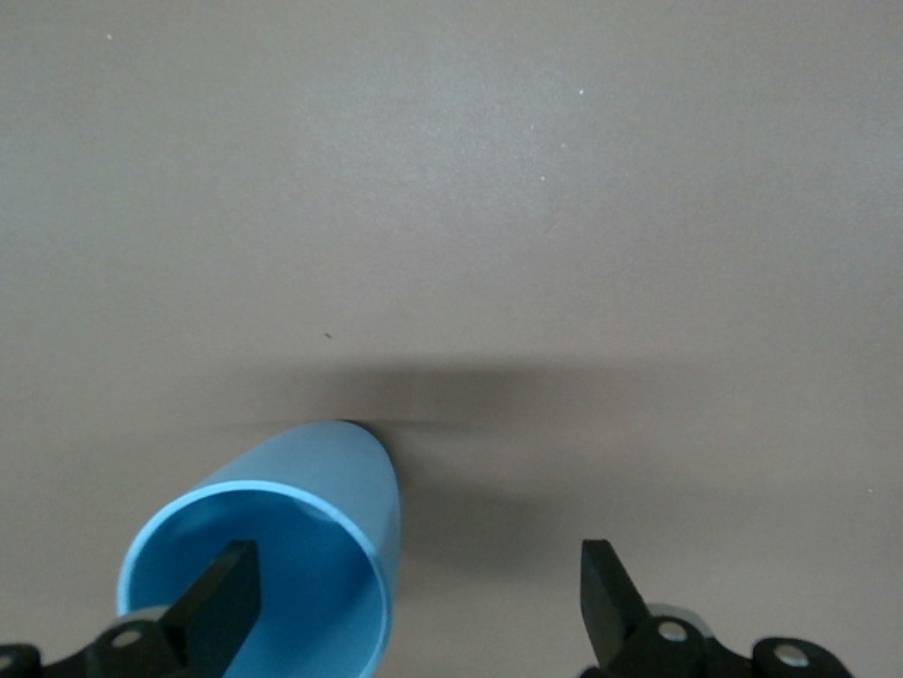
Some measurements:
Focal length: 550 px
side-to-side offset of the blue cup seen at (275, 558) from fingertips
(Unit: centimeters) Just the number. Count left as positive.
5.9

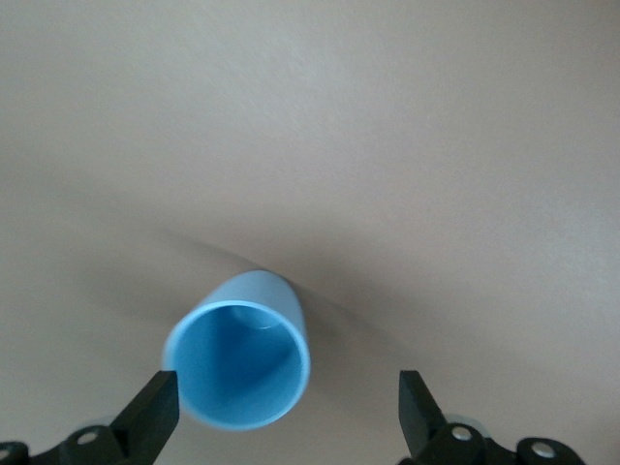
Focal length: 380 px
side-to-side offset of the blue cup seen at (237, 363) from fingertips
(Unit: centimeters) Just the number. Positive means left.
4.1

